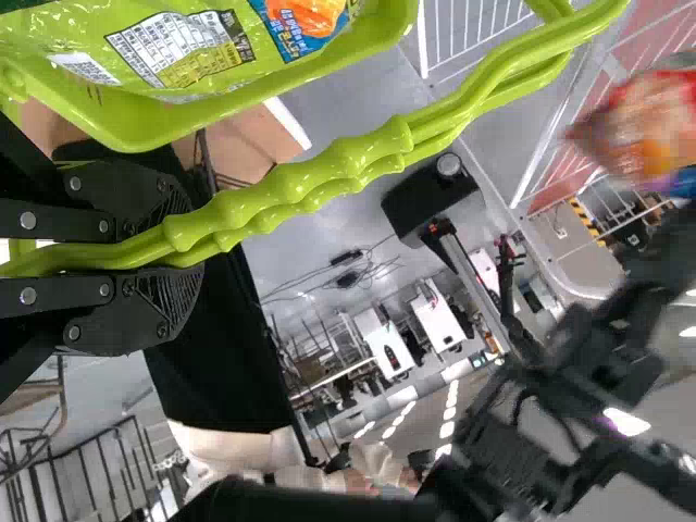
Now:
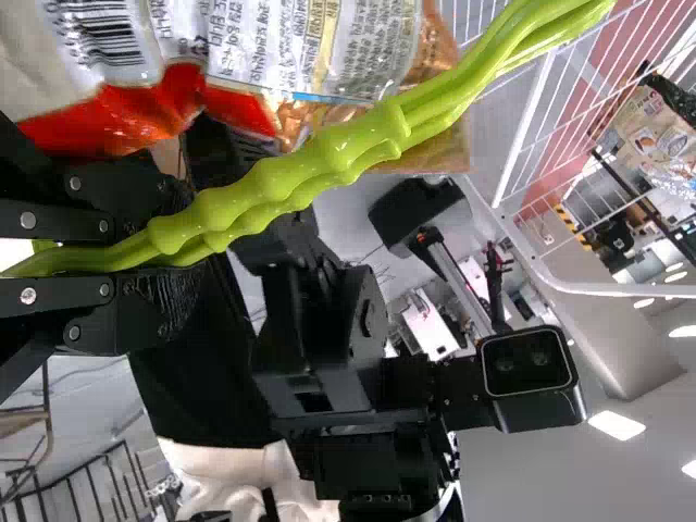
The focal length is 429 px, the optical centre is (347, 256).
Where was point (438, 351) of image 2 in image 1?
[445, 341]
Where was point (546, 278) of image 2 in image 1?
[560, 282]
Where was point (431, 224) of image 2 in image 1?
[444, 215]
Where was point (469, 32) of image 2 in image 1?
[493, 25]
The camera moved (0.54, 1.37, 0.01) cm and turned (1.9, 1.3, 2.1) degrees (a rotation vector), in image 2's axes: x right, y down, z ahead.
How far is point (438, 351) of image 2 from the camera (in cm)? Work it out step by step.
Match in image 1: (445, 341)
Lens distortion: small
With the camera's turn undone = (445, 341) rotated by (-1.9, -1.3, -2.1) degrees = (439, 352)
Shift in x = 439 - 438 = 1 px, too small to triangulate
Estimated depth ≈ 588.3 cm
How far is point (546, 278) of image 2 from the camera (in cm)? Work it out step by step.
Match in image 1: (560, 282)
Lens distortion: small
With the camera's turn undone = (560, 282) rotated by (-1.9, -1.3, -2.1) degrees = (550, 288)
Shift in y = 288 - 278 = 10 px
Pixels from centre = 288 - 256 = 32 px
Depth = (focal length * move down - pixels from centre * move ahead) / shift = (429 * 1.37 - 32 * 0.01) / 10 = (587.73 - 0.32) / 10 = 587.41 / 10 = 58.7 cm
